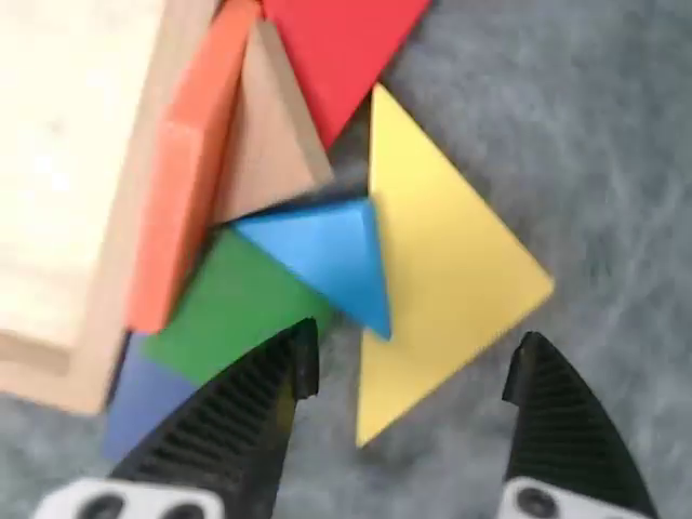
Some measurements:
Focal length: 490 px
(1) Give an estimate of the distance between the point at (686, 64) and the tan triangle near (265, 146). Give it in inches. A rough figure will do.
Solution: Roughly 4 inches in a straight line.
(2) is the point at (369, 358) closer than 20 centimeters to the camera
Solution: Yep
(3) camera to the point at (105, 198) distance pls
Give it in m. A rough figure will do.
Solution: Roughly 0.12 meters from the viewpoint.
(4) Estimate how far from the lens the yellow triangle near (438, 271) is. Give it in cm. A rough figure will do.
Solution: The camera is 12 centimeters from the yellow triangle near (438, 271).
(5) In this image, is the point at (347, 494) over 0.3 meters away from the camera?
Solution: Nope
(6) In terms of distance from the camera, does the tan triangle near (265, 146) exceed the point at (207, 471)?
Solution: Yep
